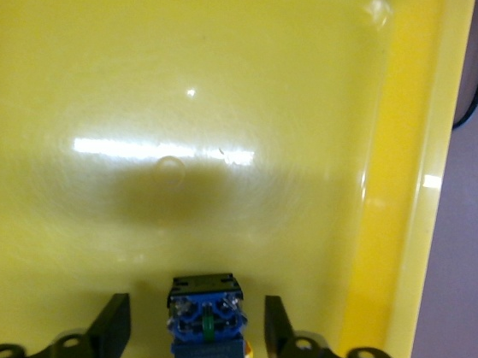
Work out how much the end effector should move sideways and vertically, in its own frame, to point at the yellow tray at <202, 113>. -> right 0.1 cm, then up 9.9 cm
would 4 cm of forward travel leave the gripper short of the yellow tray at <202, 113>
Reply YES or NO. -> NO
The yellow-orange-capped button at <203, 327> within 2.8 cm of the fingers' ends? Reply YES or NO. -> YES
